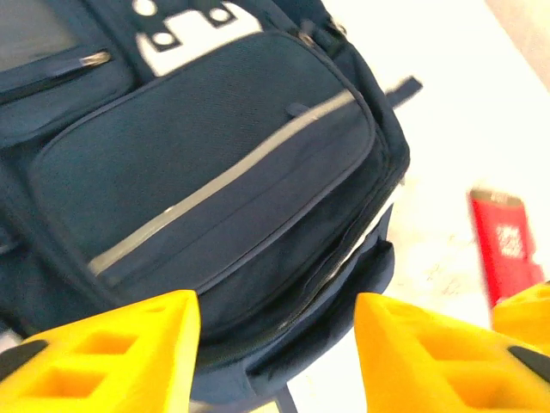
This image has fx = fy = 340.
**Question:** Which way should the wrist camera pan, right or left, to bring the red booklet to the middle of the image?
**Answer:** Right

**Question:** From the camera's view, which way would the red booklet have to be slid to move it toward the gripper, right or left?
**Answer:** Left

